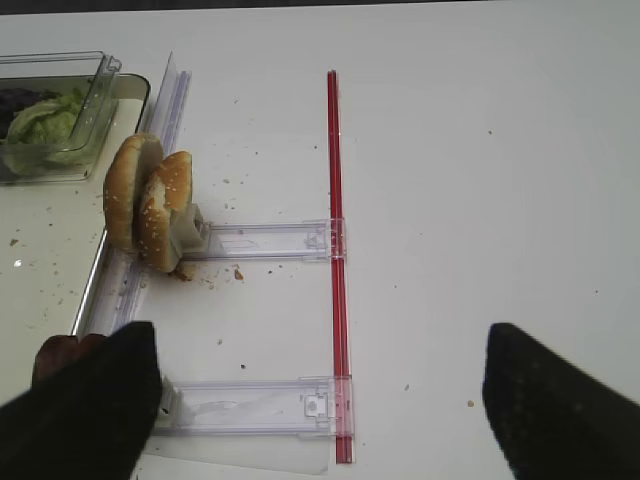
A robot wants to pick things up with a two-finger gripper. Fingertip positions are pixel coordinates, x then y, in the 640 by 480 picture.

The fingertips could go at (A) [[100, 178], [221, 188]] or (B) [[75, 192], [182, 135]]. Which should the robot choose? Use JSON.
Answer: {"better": "A", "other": "slips"}

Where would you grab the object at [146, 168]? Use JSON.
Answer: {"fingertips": [[95, 224], [208, 165]]}

